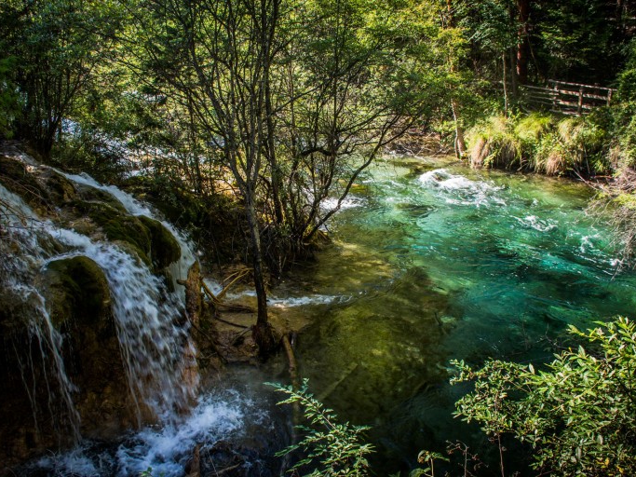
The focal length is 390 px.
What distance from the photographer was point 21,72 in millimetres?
6199

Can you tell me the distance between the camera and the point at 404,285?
7.77 m

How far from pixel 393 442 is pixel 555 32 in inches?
834

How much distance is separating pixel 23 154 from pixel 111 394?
4.36m

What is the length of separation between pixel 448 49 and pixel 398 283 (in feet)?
33.8

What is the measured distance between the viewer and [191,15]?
4.64 metres

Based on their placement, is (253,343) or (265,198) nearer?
(253,343)

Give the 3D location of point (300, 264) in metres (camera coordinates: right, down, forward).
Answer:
(-0.38, 0.55, 8.50)

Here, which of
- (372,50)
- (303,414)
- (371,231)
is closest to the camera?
(303,414)

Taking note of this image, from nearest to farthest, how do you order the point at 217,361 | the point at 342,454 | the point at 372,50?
the point at 342,454 → the point at 217,361 → the point at 372,50

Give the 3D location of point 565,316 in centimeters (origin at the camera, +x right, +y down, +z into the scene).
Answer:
(424, 133, 680)

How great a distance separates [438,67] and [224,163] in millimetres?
5609

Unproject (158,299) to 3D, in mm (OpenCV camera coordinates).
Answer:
(-2102, 805, 5180)

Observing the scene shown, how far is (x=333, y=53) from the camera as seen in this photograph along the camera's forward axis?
6855 millimetres

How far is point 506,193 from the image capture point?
1370cm

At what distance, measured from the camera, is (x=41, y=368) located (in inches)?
151

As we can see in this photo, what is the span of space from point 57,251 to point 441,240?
330 inches

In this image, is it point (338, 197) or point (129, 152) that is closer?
point (129, 152)

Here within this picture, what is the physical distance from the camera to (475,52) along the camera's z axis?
21.6 meters

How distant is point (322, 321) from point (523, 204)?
30.3ft

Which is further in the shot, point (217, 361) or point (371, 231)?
point (371, 231)

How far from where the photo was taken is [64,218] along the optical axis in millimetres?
5322

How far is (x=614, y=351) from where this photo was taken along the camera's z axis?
2470 millimetres
